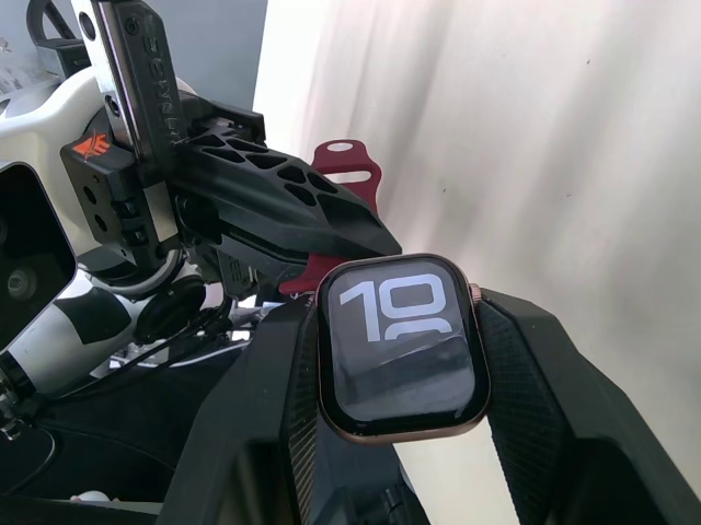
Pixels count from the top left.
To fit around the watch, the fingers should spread thirty-three millimetres.
